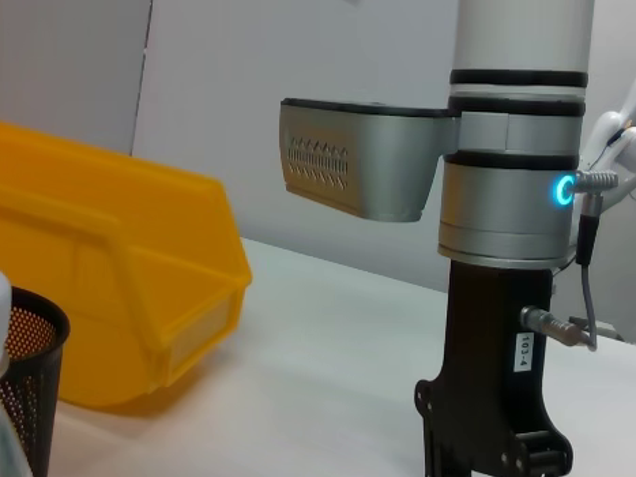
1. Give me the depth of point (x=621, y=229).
~2270mm
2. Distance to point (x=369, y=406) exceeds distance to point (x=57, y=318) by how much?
~205mm
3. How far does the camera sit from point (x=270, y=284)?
~733mm
